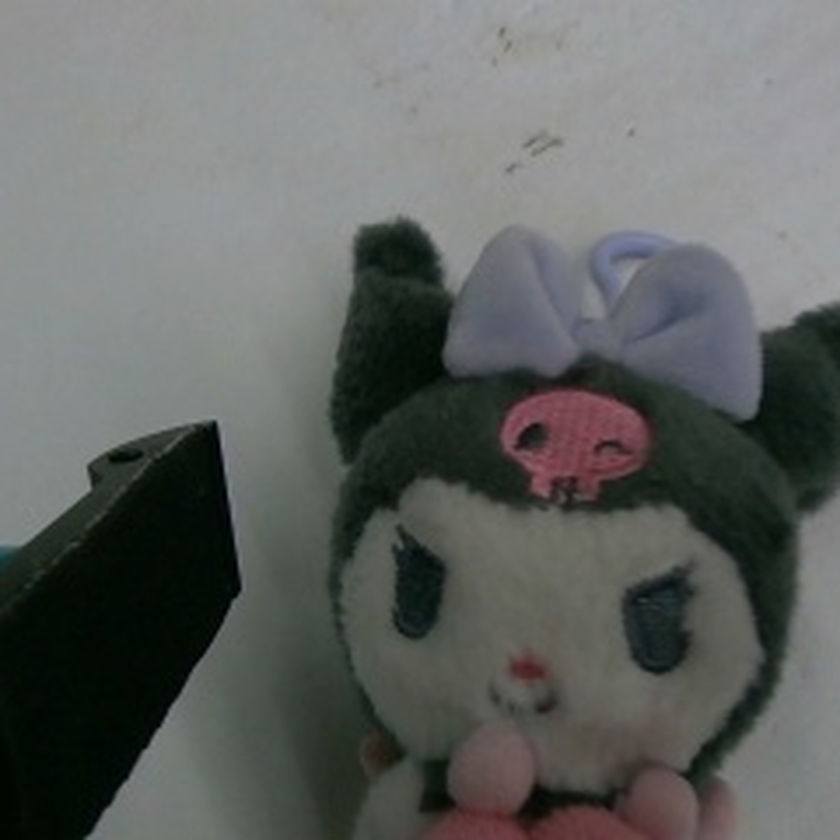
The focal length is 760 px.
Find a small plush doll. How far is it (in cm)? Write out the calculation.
Location: (596, 456)
Edge pixels: (332, 527), (797, 554)
Span in the image = sqrt((797 - 332)^2 + (554 - 527)^2) = 466 px
Actual span: about 5.9 cm
Distance from the camera = focal length * actual span / span in the image = 760 * 5.9 / 466 = 9.6 cm
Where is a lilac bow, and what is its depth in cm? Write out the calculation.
Location: (677, 334)
Edge pixels: (464, 294), (758, 338)
Span in the image = sqrt((758 - 464)^2 + (338 - 294)^2) = 297 px
Actual span: about 4.3 cm
Distance from the camera = focal length * actual span / span in the image = 760 * 4.3 / 297 = 11.0 cm
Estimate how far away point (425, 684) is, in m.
0.090
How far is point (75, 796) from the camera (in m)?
0.063
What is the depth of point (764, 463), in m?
0.102
